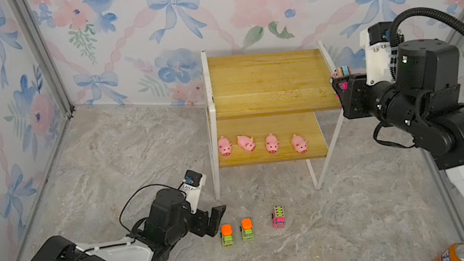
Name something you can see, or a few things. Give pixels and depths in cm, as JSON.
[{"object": "pink green toy truck", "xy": [279, 222], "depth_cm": 94.4}, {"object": "pink toy pig", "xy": [299, 144], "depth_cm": 89.7}]
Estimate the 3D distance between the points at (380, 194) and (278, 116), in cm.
45.3
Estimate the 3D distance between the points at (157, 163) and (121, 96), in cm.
30.1
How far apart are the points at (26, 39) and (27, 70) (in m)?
0.09
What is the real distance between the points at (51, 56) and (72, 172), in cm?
35.4
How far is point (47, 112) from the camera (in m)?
1.15
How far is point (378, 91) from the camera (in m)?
0.55
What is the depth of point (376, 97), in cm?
55.1
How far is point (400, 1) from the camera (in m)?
0.97
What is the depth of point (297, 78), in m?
0.82
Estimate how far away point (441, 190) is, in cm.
104.6
